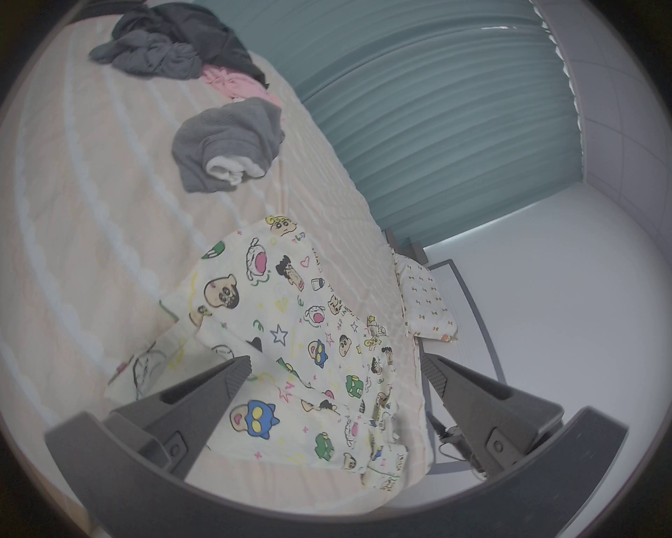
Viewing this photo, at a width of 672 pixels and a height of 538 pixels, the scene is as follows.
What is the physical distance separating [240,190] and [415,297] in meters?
1.07

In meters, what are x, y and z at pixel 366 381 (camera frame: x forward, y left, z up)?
(0.379, -0.075, -0.261)

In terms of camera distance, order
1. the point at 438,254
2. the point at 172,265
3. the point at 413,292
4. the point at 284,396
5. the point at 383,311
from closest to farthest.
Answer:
the point at 172,265, the point at 284,396, the point at 383,311, the point at 413,292, the point at 438,254

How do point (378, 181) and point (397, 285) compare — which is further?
point (378, 181)

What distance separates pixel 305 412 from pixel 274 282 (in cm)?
18.2

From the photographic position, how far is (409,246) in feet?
5.66

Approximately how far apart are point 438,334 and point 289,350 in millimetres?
1041

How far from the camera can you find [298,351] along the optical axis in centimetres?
23.9

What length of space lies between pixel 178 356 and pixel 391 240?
172.5cm

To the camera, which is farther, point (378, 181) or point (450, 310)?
point (378, 181)

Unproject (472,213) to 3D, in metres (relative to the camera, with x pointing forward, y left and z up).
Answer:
(1.438, -1.320, 0.532)

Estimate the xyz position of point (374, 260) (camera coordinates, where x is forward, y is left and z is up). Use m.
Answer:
(0.827, -0.185, 0.043)

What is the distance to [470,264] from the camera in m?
1.30

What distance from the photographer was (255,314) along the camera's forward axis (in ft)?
0.67

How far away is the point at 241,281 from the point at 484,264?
1.67m

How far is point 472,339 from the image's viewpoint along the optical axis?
2.965ft

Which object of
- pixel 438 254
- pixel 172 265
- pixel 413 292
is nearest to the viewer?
pixel 172 265

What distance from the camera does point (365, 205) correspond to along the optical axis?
1.17 meters

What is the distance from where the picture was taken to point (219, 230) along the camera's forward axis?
20.7 centimetres

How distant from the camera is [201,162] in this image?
17.9 centimetres

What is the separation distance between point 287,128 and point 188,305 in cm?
65.5

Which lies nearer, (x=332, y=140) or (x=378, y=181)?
(x=332, y=140)

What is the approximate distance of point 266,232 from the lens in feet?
0.87
